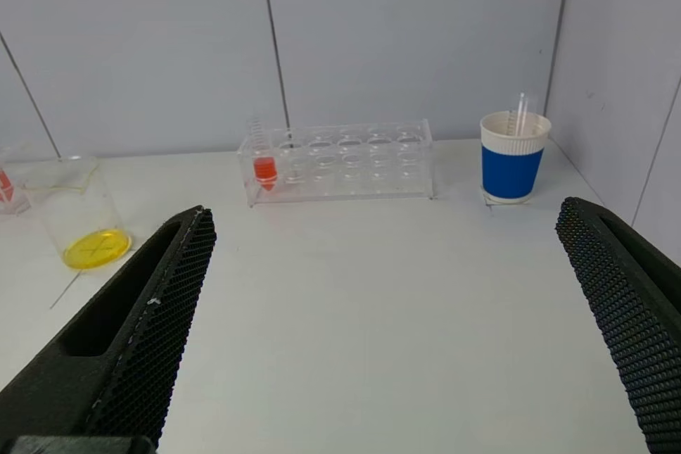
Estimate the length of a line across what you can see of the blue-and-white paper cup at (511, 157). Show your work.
True span ~ 6.3 cm
Opposite edges: (482, 158), (541, 156)
Span in pixels = sqrt((541 - 482)**2 + (158 - 156)**2) = 59 px
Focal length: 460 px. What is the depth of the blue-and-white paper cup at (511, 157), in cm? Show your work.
Depth = focal length * true span / span in pixels = 460 * 6.3 / 59 = 49.1 cm
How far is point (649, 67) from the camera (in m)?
0.429
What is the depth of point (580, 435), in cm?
30.9
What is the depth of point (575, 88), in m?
0.593
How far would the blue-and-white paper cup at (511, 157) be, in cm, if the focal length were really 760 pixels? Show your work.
Depth = focal length * true span / span in pixels = 760 * 6.3 / 59 = 81.2 cm
